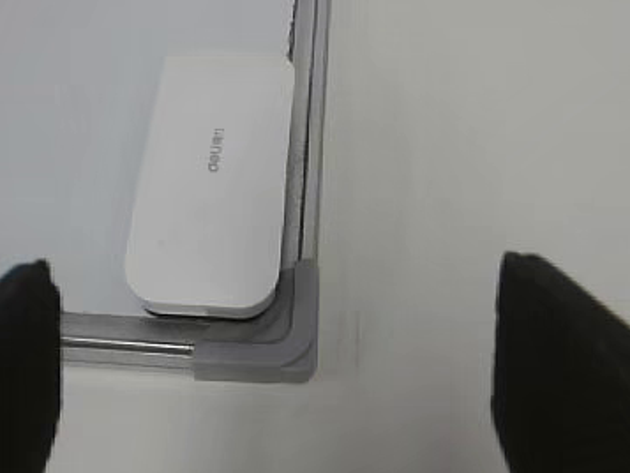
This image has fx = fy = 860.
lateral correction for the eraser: left
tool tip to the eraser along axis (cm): 24
